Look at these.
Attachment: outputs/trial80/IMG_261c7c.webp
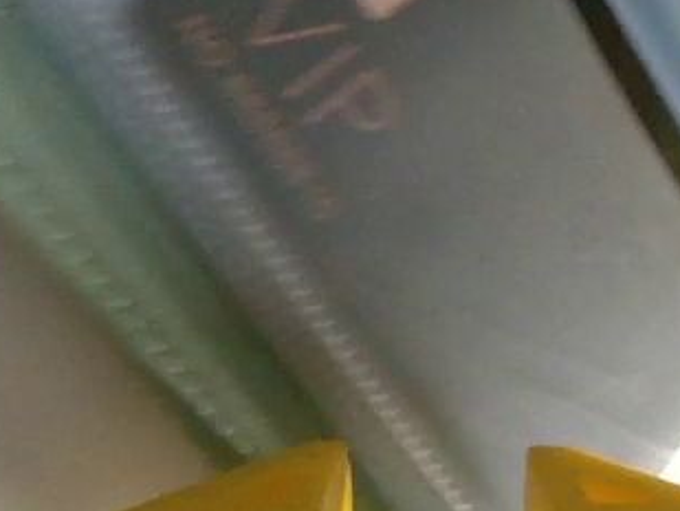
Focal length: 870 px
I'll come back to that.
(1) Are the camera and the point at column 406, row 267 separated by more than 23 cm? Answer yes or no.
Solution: no
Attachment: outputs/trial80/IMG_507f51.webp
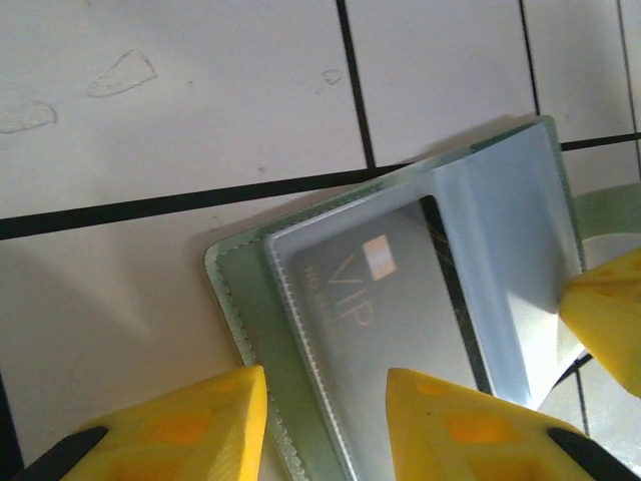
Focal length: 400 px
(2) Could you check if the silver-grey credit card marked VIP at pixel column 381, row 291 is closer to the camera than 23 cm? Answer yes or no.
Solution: yes
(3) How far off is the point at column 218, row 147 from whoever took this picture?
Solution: approximately 9.7 cm
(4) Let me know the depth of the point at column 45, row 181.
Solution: approximately 7.8 cm
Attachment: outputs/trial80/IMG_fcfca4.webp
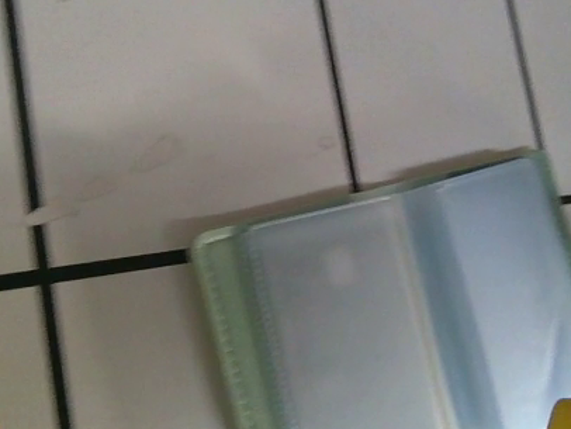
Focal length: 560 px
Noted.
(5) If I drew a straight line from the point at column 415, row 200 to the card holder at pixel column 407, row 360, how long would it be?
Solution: approximately 5.1 cm
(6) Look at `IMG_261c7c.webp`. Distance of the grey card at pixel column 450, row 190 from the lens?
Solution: approximately 10.1 cm
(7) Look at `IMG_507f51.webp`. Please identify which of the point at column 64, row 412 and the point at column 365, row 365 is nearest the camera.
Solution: the point at column 64, row 412
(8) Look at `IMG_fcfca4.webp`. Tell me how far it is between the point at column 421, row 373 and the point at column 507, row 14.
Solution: approximately 15.9 cm
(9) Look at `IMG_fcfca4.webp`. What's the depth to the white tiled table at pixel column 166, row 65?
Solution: approximately 16.0 cm
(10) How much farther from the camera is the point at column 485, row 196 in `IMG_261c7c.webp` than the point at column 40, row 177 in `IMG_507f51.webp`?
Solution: 2.5 cm
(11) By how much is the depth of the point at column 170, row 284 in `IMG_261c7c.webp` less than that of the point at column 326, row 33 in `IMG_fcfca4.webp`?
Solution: 9.4 cm
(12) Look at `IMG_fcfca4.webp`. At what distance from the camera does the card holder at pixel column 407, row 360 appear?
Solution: approximately 17.2 cm
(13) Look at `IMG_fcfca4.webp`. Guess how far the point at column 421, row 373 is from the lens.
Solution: approximately 17.4 cm
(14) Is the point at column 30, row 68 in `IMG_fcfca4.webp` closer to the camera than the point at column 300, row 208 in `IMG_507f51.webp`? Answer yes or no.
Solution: no
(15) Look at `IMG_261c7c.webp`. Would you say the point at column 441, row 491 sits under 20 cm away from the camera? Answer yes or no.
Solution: yes
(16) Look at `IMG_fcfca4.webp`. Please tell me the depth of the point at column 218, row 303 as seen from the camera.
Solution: approximately 15.2 cm
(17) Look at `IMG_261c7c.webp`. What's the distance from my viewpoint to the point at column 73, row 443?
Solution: approximately 9.6 cm
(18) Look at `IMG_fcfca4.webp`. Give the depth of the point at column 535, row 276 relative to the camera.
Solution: approximately 20.5 cm
